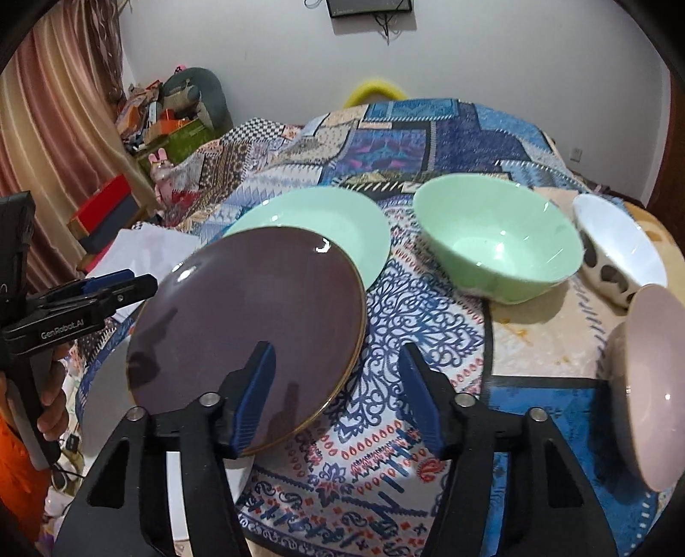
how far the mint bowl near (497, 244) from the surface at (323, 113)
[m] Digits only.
1.422
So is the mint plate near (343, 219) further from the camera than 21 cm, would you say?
yep
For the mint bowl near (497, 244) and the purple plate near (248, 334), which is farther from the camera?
mint bowl
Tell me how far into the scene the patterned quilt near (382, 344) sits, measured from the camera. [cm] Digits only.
16.2
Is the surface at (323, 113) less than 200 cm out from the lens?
yep
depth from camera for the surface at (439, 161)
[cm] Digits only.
44.5
